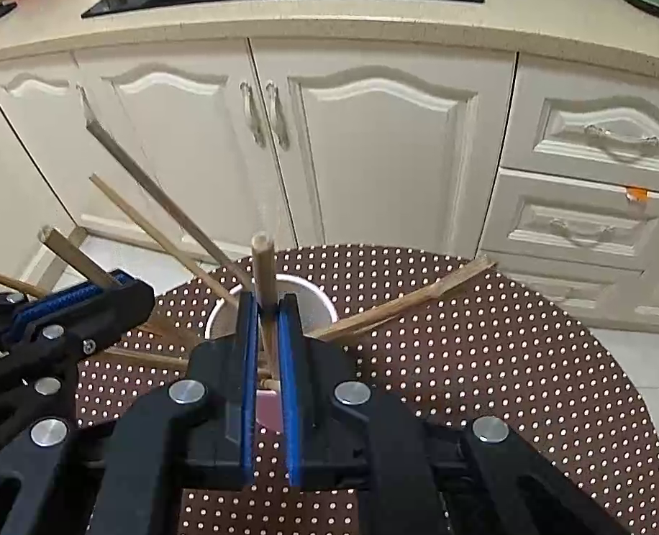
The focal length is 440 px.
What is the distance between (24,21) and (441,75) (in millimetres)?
941

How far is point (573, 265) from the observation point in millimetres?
797

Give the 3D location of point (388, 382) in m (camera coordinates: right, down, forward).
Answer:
(0.045, 0.087, 0.328)

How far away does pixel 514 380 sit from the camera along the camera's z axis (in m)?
0.316

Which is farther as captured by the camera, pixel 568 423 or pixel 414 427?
pixel 568 423

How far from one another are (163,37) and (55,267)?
3.037ft

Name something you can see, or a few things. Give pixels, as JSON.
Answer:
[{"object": "upright chopstick", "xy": [261, 265]}]

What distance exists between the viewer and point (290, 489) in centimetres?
28.5

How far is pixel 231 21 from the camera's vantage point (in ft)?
1.784

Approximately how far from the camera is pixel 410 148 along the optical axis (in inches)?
26.53

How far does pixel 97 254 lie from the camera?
1266mm

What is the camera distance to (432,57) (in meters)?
0.528

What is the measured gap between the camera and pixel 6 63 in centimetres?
70.8

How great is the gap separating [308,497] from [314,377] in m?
0.234

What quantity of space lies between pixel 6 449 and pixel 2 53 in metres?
1.023

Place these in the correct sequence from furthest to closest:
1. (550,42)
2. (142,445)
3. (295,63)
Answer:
(295,63), (550,42), (142,445)

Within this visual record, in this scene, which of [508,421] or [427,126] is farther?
[427,126]

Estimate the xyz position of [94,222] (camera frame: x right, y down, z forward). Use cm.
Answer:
(-70.6, -12.0, 120.7)
